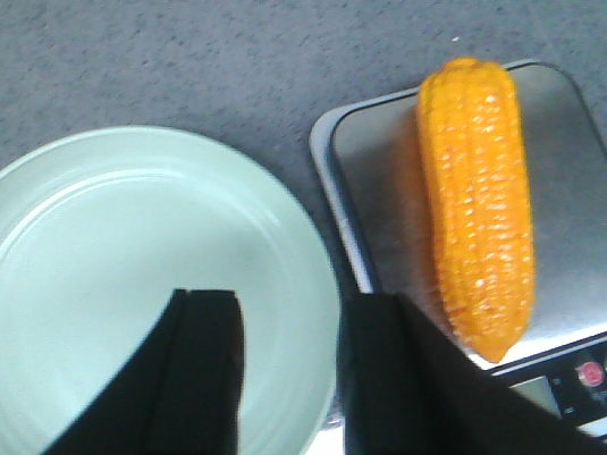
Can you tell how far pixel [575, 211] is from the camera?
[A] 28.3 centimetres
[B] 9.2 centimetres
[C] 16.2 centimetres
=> [A] 28.3 centimetres
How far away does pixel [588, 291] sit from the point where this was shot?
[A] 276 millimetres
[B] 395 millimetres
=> [A] 276 millimetres
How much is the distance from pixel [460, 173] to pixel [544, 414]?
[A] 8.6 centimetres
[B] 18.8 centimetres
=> [B] 18.8 centimetres
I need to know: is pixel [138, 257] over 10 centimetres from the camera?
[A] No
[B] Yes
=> [B] Yes
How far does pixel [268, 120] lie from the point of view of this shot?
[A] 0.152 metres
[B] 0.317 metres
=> [B] 0.317 metres
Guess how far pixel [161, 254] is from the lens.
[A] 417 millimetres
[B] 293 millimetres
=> [B] 293 millimetres
